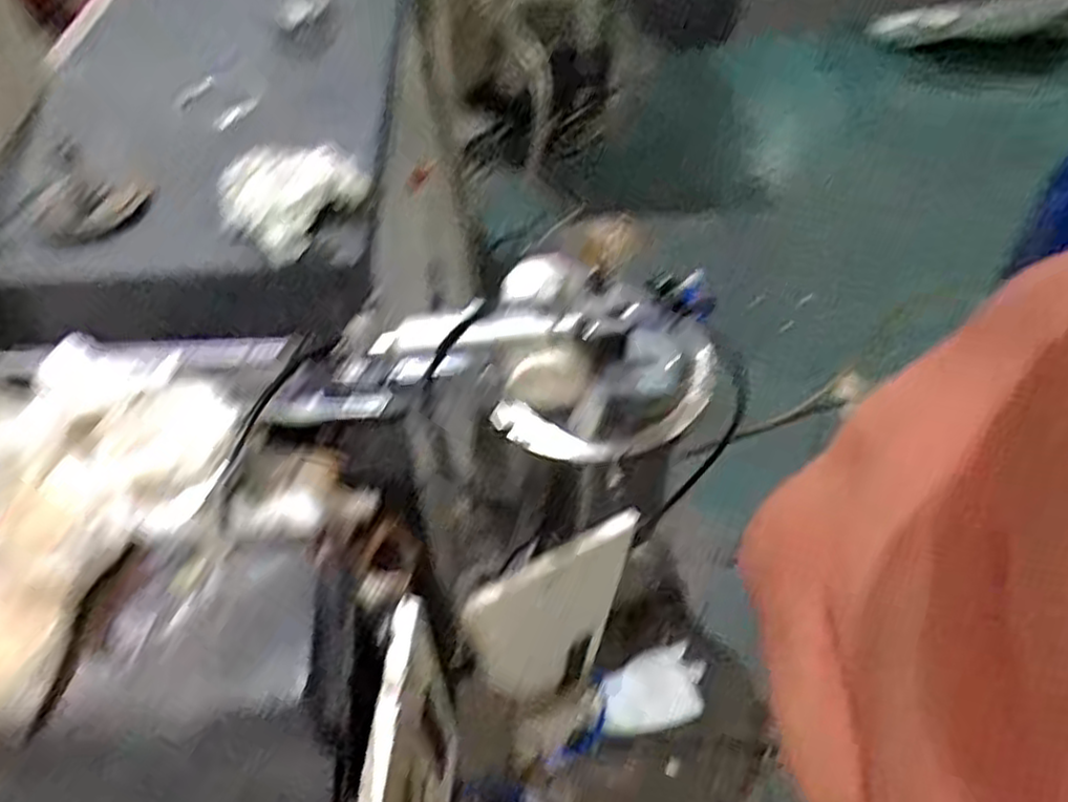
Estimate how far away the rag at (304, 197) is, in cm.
68.9
